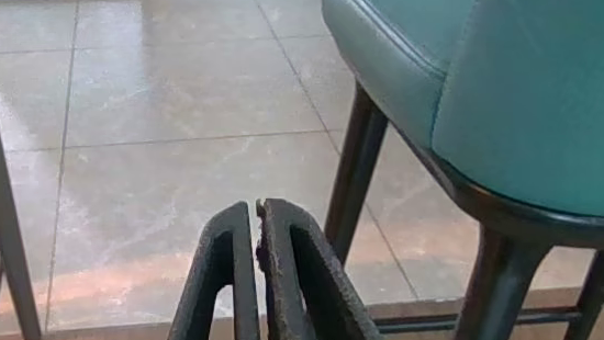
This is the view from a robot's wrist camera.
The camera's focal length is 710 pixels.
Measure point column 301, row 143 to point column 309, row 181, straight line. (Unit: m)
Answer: 0.164m.
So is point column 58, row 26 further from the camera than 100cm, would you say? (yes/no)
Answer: Yes.
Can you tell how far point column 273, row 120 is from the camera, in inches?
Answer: 68.9in.
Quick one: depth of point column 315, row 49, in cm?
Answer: 212.1cm.
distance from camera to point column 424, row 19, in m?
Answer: 0.545m.
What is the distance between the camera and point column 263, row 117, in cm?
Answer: 174.9cm.
